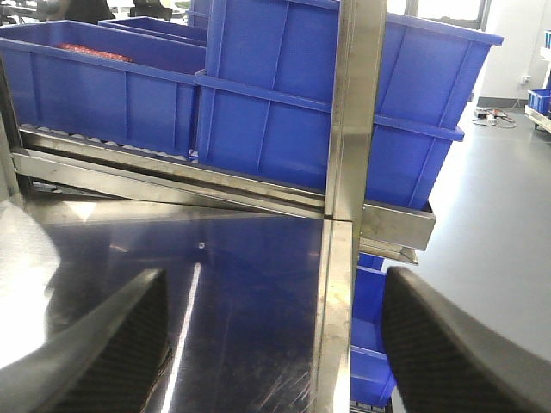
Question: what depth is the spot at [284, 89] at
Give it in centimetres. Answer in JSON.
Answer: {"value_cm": 73.8}

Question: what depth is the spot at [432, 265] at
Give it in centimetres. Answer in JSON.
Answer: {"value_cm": 199.5}

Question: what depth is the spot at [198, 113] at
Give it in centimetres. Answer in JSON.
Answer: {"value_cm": 80.5}

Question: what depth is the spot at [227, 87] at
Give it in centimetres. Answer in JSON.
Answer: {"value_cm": 73.8}

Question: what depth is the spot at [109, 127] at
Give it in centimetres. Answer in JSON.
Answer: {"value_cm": 87.3}

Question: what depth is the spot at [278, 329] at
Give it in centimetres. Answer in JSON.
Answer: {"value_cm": 48.1}

